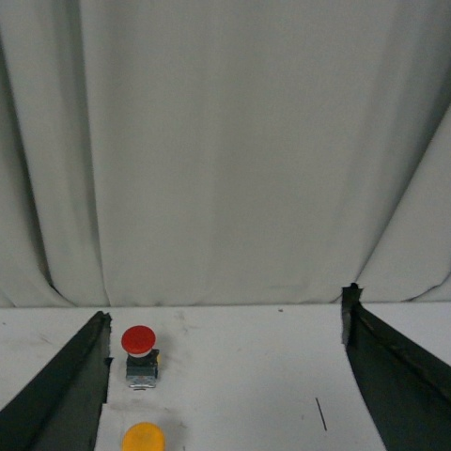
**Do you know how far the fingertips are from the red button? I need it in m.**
0.324 meters

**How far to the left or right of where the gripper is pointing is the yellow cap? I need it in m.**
left: 0.038 meters

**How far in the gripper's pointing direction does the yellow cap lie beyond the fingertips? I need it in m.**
0.113 meters

